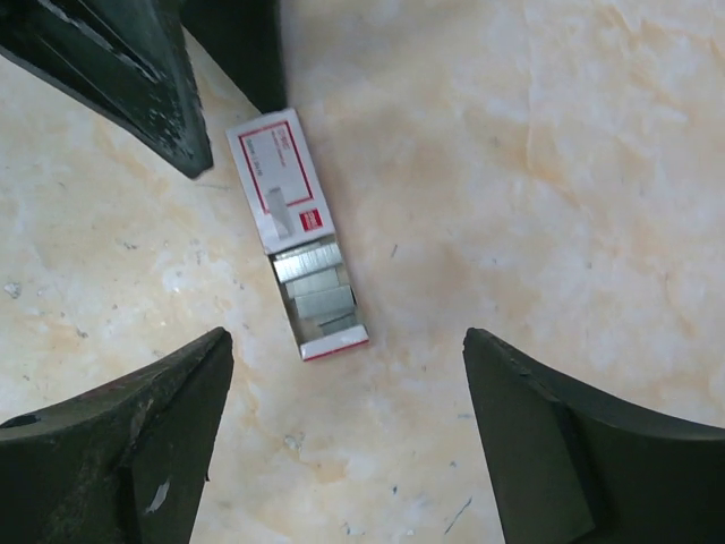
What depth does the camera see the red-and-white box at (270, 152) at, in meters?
0.228 m
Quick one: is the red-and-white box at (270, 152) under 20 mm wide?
No
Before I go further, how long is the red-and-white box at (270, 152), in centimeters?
12.9 cm
